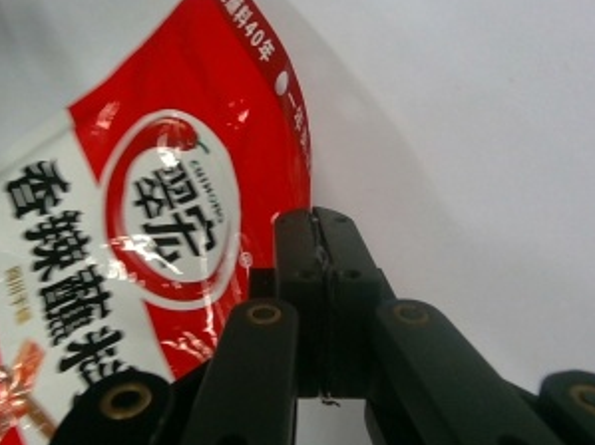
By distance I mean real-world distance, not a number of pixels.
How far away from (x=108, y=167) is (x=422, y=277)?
0.135m

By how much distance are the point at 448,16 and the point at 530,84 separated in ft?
0.136

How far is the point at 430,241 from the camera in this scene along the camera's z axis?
0.150 metres

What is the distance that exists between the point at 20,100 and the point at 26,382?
0.142 metres

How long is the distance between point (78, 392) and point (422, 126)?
6.28 inches

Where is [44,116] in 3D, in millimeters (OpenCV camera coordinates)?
(-126, -53, 207)

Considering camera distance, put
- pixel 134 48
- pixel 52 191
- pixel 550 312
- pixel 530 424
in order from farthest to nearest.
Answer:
pixel 134 48
pixel 52 191
pixel 550 312
pixel 530 424

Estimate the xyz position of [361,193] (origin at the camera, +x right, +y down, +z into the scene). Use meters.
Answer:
(0.023, -0.011, 0.160)

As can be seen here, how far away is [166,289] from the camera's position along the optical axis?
0.159 metres

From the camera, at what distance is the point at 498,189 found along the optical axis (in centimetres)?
14.9

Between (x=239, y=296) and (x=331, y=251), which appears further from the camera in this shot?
(x=239, y=296)

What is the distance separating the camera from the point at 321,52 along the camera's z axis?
179mm

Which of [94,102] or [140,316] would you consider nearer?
[140,316]

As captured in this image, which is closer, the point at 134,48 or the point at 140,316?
the point at 140,316

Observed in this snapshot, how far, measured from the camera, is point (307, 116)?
0.569 feet

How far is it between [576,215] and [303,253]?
10.1cm

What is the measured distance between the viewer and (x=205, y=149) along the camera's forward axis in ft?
0.565

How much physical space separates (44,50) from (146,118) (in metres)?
0.089

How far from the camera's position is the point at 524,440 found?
0.049 metres

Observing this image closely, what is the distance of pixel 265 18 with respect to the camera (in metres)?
0.178

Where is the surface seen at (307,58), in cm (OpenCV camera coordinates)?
(0.4, -6.9, 18.0)

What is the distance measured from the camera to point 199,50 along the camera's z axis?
0.611 ft

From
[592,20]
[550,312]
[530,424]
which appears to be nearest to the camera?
[530,424]
